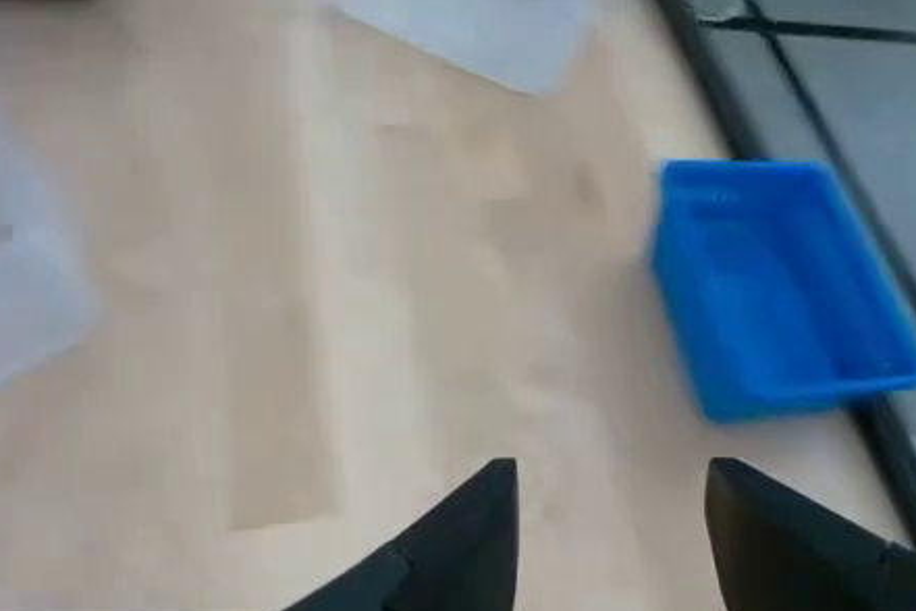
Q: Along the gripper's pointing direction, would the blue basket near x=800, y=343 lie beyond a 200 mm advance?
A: yep
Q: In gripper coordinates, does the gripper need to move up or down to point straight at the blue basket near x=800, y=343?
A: down
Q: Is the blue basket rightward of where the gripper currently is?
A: yep
